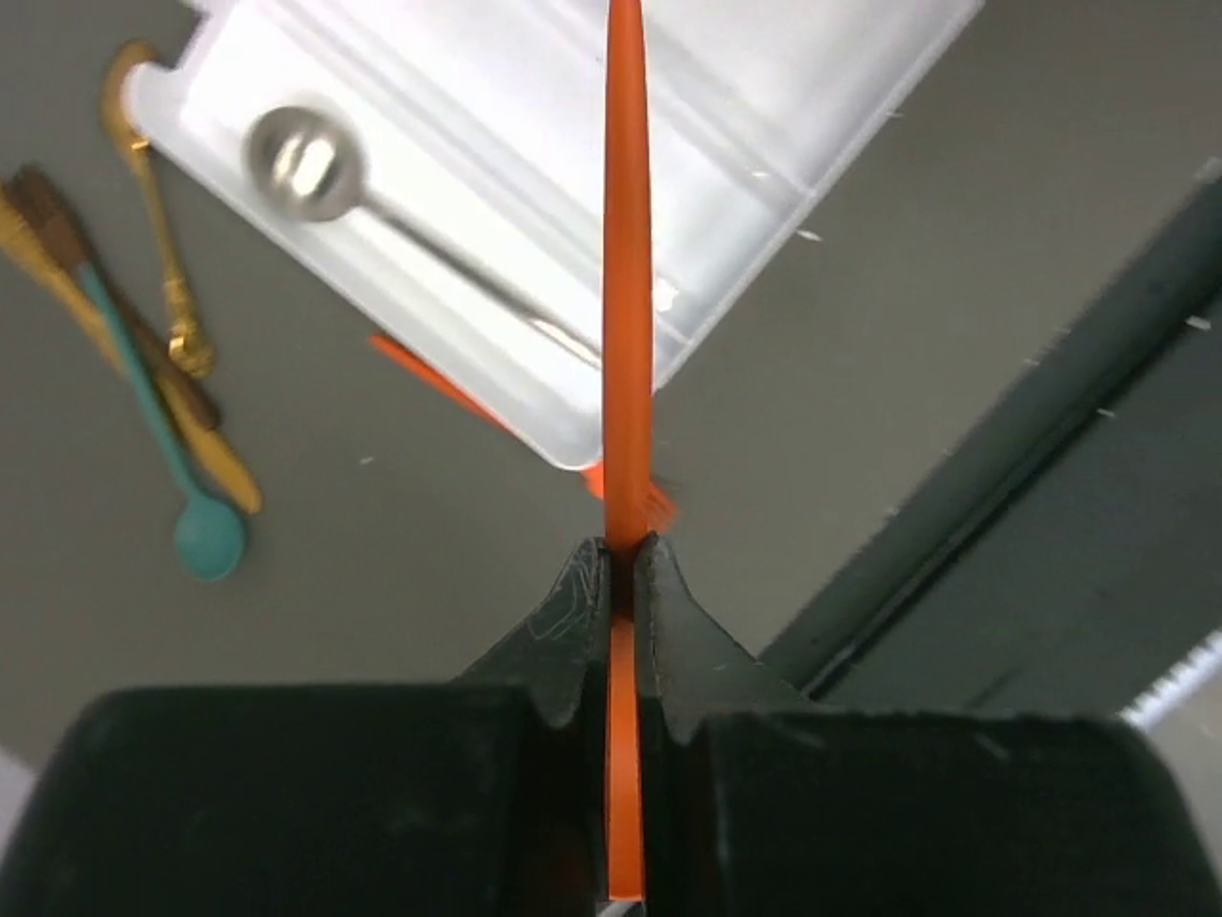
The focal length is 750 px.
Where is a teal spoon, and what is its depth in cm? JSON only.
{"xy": [210, 530], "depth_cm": 40.7}
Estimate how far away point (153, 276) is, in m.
0.388
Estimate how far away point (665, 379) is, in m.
0.358
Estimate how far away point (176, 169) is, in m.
0.373
